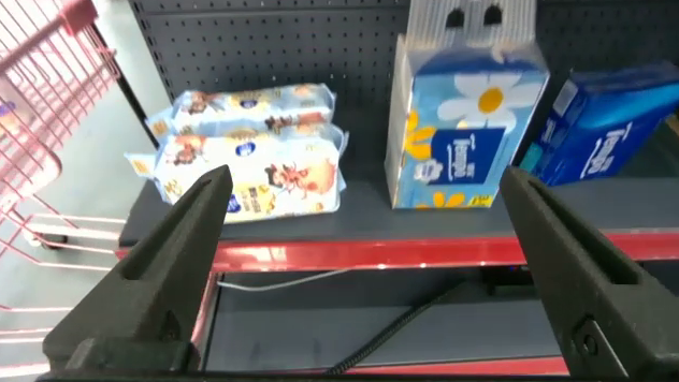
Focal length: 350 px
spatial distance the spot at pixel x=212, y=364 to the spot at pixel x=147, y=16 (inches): 26
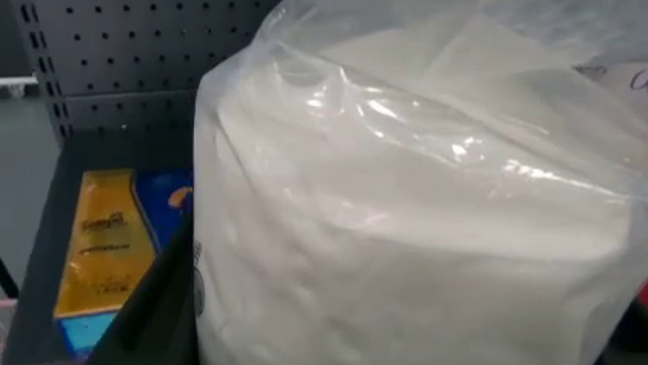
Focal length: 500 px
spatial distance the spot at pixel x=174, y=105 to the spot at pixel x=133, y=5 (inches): 4
